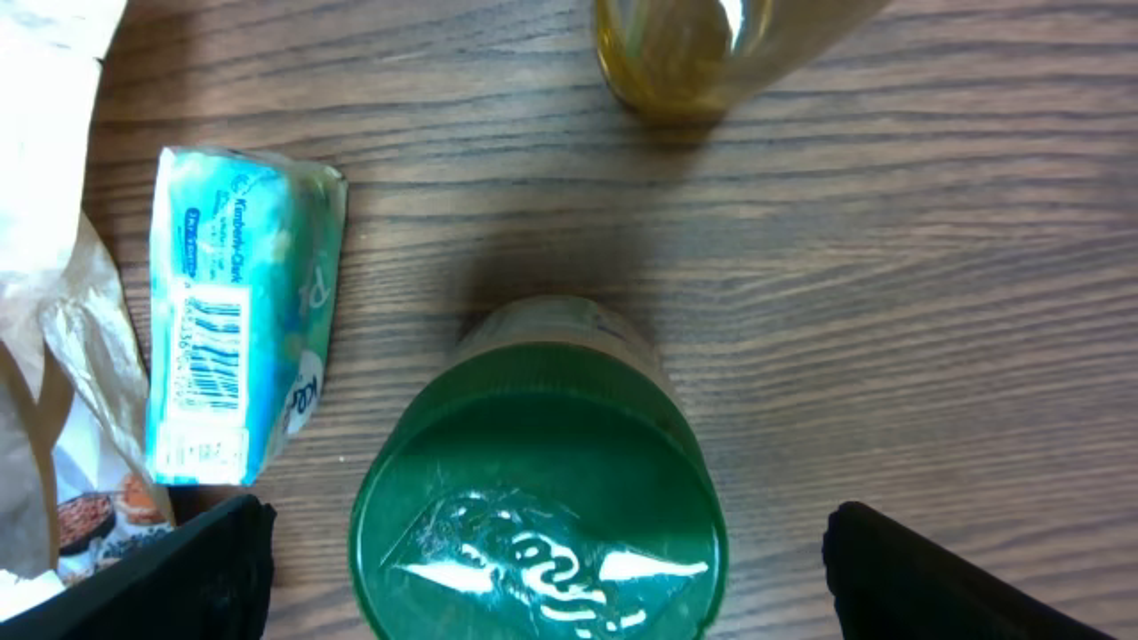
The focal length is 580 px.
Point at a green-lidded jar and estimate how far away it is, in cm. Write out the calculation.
Location: (539, 532)
Endpoints: (372, 468), (705, 468)
Size in the image = 705 - 372 = 333 px
Actual size ≈ 5.5 cm
Depth = focal length · actual size / size in the image = 580 · 5.5 / 333 = 9.6 cm
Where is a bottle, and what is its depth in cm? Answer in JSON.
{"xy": [689, 52], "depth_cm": 10.5}
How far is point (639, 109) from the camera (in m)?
0.162
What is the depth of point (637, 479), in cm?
9.4
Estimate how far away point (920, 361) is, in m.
0.175
